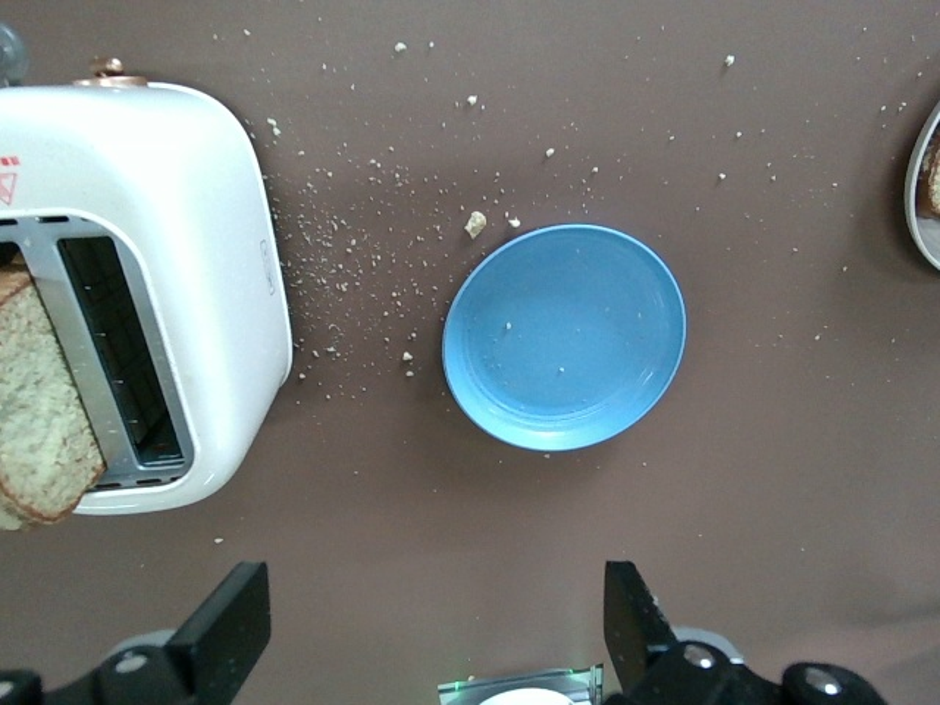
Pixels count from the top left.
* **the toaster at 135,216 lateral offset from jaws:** 6 inches left
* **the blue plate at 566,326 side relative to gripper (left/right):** right
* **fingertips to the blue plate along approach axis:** 12 inches
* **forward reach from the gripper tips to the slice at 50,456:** 4 inches
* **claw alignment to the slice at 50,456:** 8 inches left, 0 inches up
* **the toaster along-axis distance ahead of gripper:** 4 inches
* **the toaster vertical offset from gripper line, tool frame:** 5 inches up
